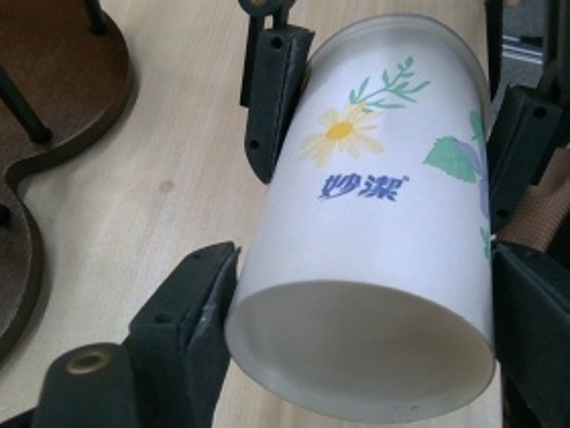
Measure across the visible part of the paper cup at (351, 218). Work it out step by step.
True span ≈ 4.2 cm
Opposite edges: (260, 221), (486, 216)
Span in pixels = sqrt((486 - 260)^2 + (221 - 216)^2) = 226 px
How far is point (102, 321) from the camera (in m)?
0.163
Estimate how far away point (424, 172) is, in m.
0.078
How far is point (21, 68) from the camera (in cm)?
19.1
